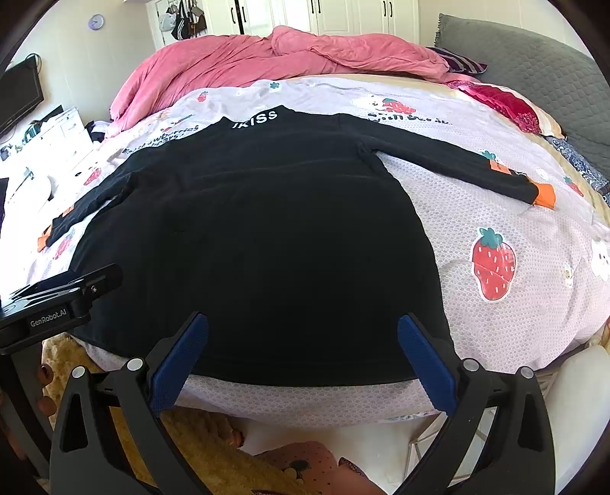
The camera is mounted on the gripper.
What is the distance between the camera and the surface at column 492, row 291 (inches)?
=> 5.9 in
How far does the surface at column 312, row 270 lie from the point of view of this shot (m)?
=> 0.179 m
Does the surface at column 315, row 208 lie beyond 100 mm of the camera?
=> Yep
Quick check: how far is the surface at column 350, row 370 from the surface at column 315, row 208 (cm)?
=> 14.6 cm
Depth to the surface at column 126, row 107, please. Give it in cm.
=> 68.9 cm
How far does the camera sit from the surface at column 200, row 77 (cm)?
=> 79.9 cm
